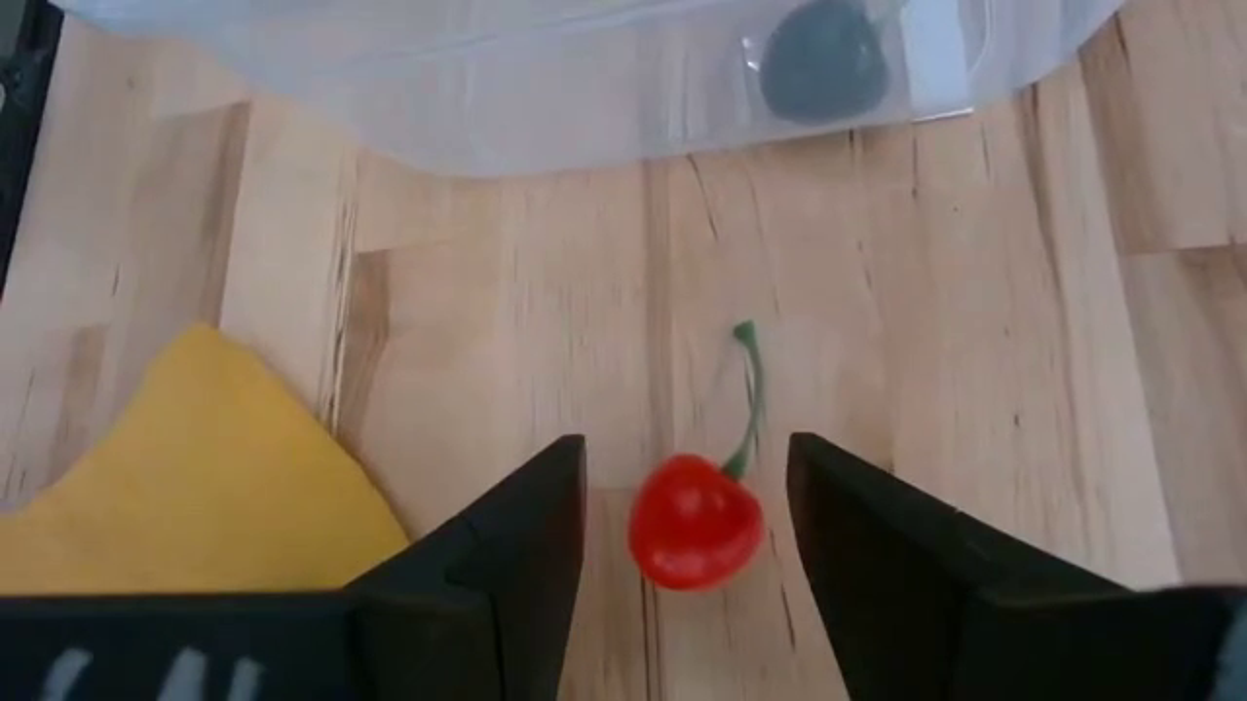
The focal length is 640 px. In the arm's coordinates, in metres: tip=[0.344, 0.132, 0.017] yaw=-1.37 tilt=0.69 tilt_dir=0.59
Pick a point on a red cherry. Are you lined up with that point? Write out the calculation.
Red cherry: at (696, 520)
Going straight down, the gripper lands at: (706, 466)
Error right in the image ≈ -0.002 m
Error up in the image ≈ -0.010 m
Image right, in the arm's axes = (cos(yaw), sin(yaw)) = (cos(-1.37), sin(-1.37)) = (0.199, -0.980)
Image up, in the arm's axes = (-sin(yaw), cos(yaw)) = (0.980, 0.199)
Move = error right * image right + error up * image up = -0.002 * (0.199, -0.980) + (-0.010) * (0.980, 0.199) = (-0.010, 0.000) m
Goal = tip + move = (0.344, 0.132) + (-0.010, 0.000) = (0.334, 0.132) m
Distance to move = sqrt((-0.010)^2 + 0.000^2) = 0.010 m
Lined up (within 0.02 m)? 0.010 < 0.02, so yes
